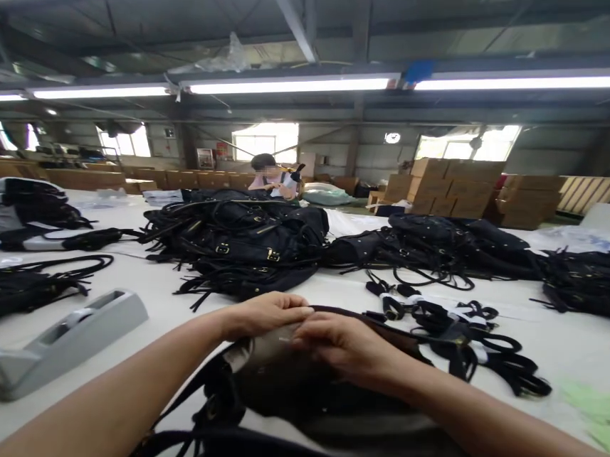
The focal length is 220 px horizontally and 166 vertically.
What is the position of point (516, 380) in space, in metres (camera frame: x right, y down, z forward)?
(0.379, 0.363, 0.401)

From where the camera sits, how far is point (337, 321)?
245 millimetres

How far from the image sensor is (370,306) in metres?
0.59

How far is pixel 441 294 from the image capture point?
0.69 metres

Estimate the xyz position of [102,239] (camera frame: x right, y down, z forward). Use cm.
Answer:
(-84.4, 6.1, 91.3)

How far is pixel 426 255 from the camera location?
35.05 inches

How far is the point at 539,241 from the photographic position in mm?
1288

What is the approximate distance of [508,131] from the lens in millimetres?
7663

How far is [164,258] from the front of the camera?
2.586 feet

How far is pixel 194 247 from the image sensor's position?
2.275 feet

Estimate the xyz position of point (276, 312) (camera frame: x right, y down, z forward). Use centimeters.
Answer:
(-3.5, 13.6, 27.0)

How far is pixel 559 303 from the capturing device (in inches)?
26.78
